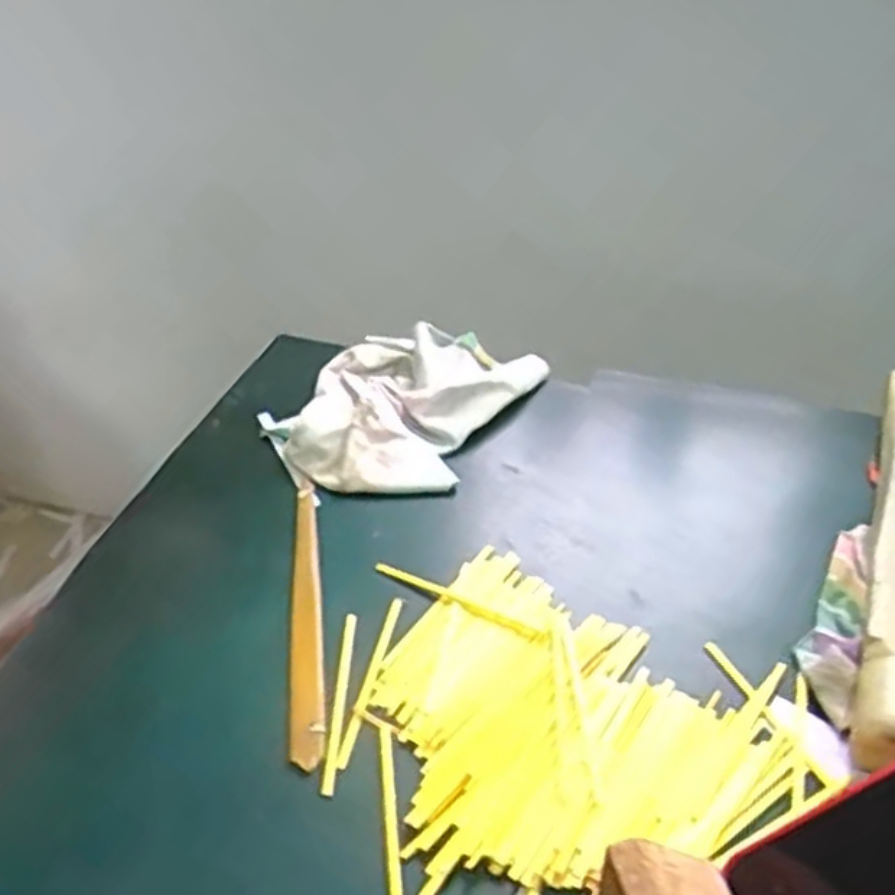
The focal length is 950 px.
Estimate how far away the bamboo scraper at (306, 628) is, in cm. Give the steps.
Edge pixels: (306, 485), (306, 772)
Real size: about 16.0 cm
Size in pixels = 772 - 485 = 287 px
Depth = focal length * real size / size in pixels = 950 * 16.0 / 287 = 53.0 cm
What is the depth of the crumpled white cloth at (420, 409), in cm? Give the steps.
Edge pixels: (257, 419), (547, 365)
Real size: about 21.0 cm
Size in pixels = sqrt((547 - 257)^2 + (419 - 365)^2) = 295 px
Depth = focal length * real size / size in pixels = 950 * 21.0 / 295 = 67.6 cm
